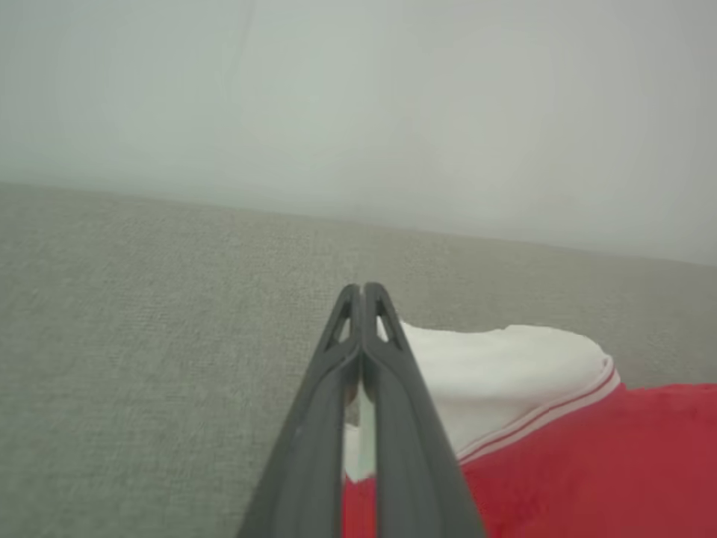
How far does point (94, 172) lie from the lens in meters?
0.43

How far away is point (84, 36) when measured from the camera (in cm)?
34.7

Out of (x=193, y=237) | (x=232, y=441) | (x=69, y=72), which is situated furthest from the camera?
(x=69, y=72)

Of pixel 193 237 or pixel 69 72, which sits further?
pixel 69 72

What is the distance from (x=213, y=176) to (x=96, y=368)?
319 millimetres

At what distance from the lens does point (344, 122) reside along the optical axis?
42.7 centimetres

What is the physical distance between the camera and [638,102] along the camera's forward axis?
0.45 metres

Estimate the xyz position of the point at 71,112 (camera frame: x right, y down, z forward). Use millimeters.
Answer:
(-311, -170, 385)

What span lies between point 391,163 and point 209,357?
13.71 inches

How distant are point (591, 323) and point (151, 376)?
12.62 inches

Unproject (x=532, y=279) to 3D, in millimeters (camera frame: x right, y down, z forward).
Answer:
(162, 9, 332)

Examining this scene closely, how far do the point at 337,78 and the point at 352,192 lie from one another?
0.448 ft

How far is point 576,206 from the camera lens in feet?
1.75

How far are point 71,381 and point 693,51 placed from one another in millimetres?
672

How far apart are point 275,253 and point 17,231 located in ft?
0.59

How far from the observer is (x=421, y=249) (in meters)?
0.34

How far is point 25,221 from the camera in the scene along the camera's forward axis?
0.841ft

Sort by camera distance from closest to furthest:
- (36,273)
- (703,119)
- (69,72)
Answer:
1. (36,273)
2. (69,72)
3. (703,119)

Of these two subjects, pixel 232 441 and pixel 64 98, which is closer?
pixel 232 441

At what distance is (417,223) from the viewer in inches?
20.54

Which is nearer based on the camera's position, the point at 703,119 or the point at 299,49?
the point at 299,49

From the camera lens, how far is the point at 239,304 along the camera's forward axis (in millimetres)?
228

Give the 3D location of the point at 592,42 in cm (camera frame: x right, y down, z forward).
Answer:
(26.3, -25.4, 40.1)
